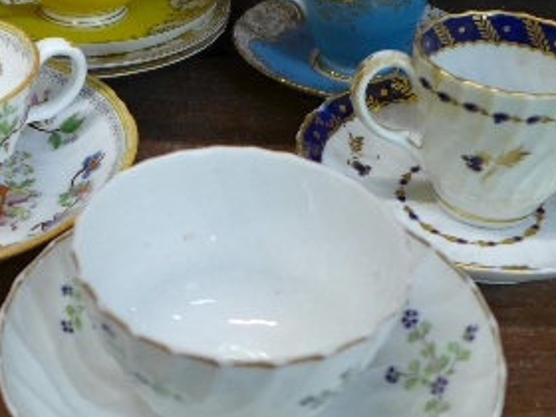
What depth does the camera see the porcelain cup at (239,286) at? Tell me briefly.
=> 43.1 centimetres.
Is the point at (243,183) at a shallower depth than the point at (330,132)? Return a boolean.
=> True
I need to know if the point at (479,177) is closer than 27 centimetres to the camera. Return a boolean.
=> False
Estimate the distance from the camera to the point at (487,241). Tell me briefly.
=> The point at (487,241) sits about 45.9 centimetres away.
The point at (330,132) from the porcelain cup at (239,286), distance? Tell me briefly.
=> Roughly 9.6 centimetres in a straight line.
